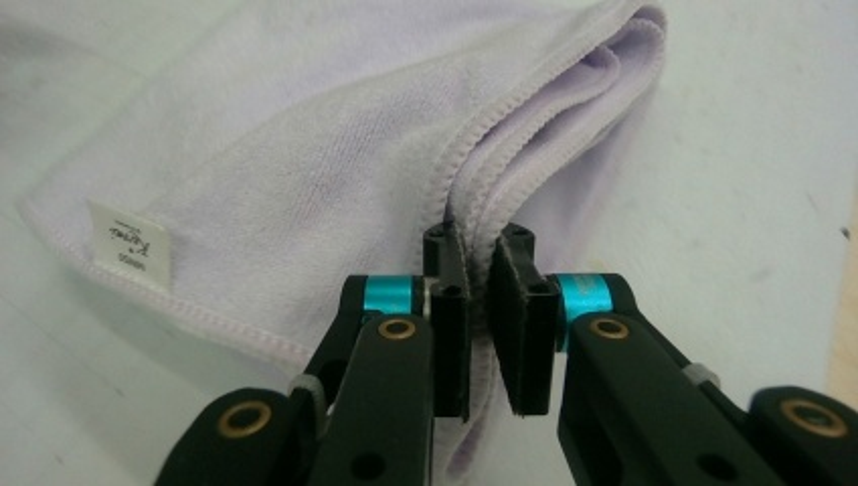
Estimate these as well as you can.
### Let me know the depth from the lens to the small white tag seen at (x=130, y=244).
16.2 centimeters

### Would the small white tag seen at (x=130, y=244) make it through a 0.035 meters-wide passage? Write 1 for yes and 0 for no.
1

